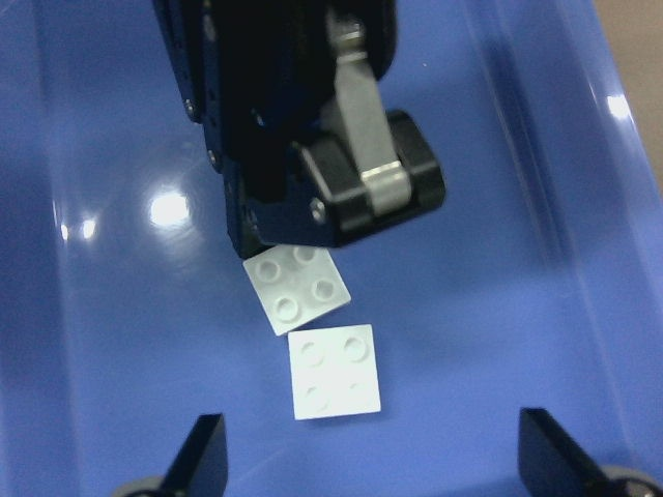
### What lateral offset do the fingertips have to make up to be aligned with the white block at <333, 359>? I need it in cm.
Should be 1.2 centimeters left.

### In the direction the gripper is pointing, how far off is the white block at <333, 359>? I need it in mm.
Estimated 19 millimeters.

